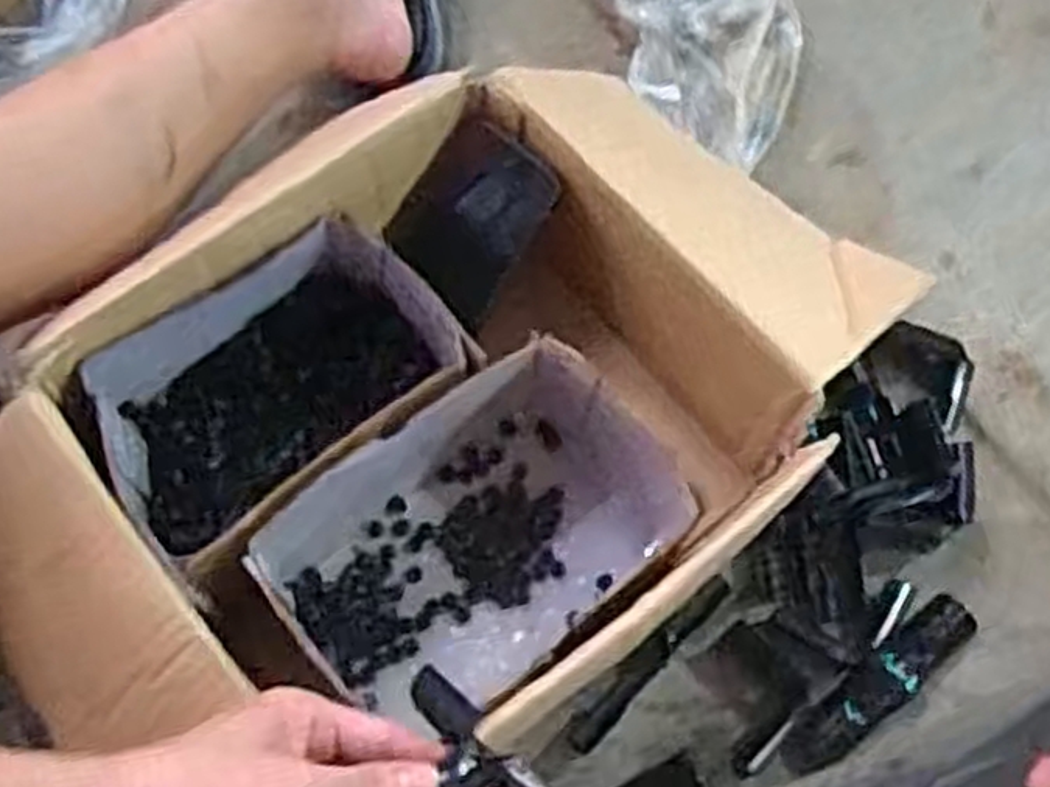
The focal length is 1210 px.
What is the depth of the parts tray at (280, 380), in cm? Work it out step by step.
Edges: (123, 513), (426, 279)
True size ≈ 22.2 cm
Size in pixels = √((426 - 123)² + (513 - 279)²) = 383 px
Depth = focal length × true size / size in pixels = 1210 × 22.2 / 383 = 70.1 cm
